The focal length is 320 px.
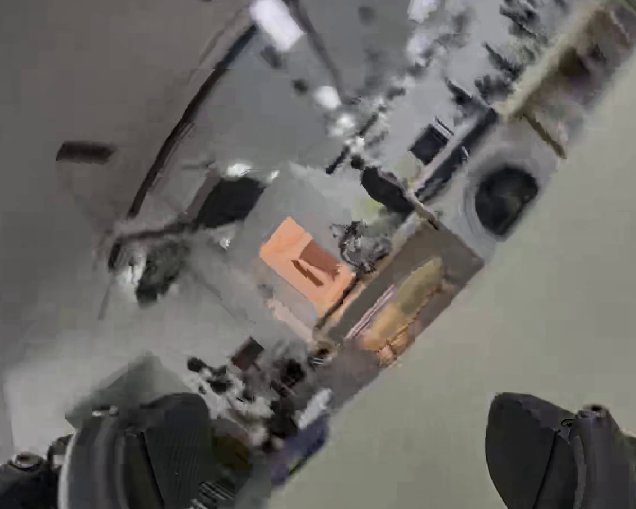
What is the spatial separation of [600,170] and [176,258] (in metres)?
6.438

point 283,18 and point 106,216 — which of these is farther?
point 106,216

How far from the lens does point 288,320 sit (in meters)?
6.448

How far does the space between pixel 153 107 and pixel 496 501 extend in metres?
6.113

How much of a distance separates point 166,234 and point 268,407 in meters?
3.933

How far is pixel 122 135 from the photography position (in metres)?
4.787

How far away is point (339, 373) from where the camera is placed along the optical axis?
4.061 metres

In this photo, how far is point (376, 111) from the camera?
783.8cm

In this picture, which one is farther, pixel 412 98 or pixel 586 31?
pixel 412 98

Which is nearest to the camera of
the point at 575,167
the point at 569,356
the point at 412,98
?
the point at 569,356

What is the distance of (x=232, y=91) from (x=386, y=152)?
13.750 feet

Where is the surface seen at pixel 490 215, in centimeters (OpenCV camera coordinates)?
(79.6, -18.0, 132.7)

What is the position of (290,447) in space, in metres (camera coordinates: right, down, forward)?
(-0.111, 0.704, 1.035)

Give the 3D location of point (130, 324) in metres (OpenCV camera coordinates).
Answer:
(-3.218, 1.201, 4.827)

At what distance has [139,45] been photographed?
3.703 metres

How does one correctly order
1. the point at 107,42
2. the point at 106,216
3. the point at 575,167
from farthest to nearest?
the point at 106,216
the point at 107,42
the point at 575,167

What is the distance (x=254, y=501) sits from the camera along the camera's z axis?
2.814 metres

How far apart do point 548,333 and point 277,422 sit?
3.563 m

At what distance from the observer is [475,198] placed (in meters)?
1.314

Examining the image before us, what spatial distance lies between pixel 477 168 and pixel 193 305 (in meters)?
6.170

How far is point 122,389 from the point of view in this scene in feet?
13.968

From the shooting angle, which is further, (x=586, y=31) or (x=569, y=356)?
(x=586, y=31)

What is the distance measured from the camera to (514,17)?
292.1 centimetres
